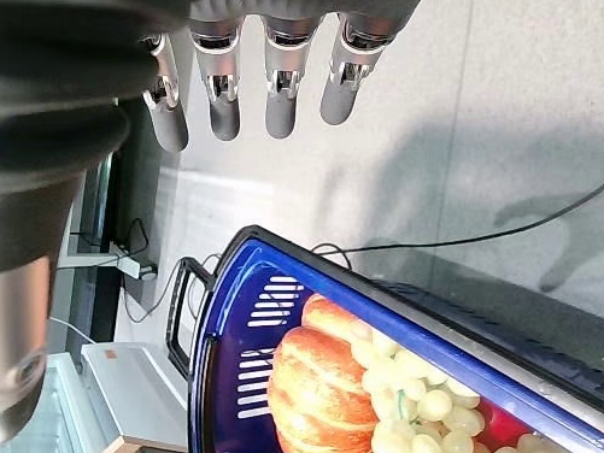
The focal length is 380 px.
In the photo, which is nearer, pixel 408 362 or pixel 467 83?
pixel 408 362

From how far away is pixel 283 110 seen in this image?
0.18 meters

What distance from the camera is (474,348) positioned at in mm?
258

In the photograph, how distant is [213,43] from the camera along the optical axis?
0.412ft

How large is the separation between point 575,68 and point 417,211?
0.979 ft

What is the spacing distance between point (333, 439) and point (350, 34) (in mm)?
405

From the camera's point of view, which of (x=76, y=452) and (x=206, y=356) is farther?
(x=76, y=452)

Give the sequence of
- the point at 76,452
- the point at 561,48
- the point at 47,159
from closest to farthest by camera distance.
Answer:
1. the point at 47,159
2. the point at 561,48
3. the point at 76,452

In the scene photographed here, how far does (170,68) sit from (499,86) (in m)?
0.67

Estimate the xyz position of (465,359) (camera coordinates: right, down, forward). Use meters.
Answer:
(0.100, 0.083, 0.256)

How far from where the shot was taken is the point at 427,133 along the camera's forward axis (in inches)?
29.41

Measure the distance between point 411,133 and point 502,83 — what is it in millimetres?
159

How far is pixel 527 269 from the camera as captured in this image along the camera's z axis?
1.994 feet

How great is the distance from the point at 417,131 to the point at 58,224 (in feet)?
2.52

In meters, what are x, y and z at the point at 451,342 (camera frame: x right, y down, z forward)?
(0.096, 0.076, 0.267)

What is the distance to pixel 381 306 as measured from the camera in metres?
0.30

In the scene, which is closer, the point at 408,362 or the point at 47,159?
the point at 47,159

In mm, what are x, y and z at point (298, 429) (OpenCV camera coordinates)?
(-5, 222, 425)

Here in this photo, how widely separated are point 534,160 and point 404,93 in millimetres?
277

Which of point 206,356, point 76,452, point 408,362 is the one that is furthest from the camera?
point 76,452

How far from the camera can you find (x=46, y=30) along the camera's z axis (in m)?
0.04

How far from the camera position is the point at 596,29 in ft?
1.92

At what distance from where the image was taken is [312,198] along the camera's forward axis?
0.94 metres
